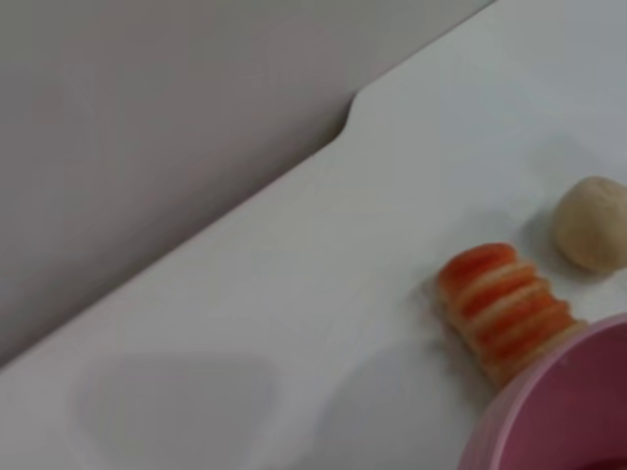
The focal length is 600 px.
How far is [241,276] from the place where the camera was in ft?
1.198

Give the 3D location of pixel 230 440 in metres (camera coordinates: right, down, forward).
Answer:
(-0.039, 0.104, 0.306)

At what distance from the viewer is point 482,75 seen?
1.595 feet

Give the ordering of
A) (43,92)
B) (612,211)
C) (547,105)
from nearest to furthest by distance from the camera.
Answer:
(43,92) → (612,211) → (547,105)

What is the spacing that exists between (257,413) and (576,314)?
0.655ft

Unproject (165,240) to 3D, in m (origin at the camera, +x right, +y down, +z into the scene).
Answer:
(-0.096, 0.002, 0.403)

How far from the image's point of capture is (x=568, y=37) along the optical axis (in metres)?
0.521

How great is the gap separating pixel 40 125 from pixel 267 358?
166mm

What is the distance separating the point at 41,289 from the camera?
345 millimetres

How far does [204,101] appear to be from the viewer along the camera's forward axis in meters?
0.344

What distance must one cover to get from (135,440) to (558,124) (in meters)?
0.369

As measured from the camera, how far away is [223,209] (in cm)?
43.2

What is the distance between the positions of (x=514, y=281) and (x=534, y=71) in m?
0.245

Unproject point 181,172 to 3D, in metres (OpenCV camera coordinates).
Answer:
(-0.078, -0.040, 0.371)

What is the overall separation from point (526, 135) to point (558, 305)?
0.578ft

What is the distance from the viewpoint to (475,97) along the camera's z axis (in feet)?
1.544

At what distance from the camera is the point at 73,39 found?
0.840ft

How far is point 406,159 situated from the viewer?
42.9 cm

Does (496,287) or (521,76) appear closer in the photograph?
(496,287)

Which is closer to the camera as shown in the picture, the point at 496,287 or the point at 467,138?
the point at 496,287

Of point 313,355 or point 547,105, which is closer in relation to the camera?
point 313,355

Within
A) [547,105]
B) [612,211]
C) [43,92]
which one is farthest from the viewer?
[547,105]

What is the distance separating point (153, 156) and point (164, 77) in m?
0.051
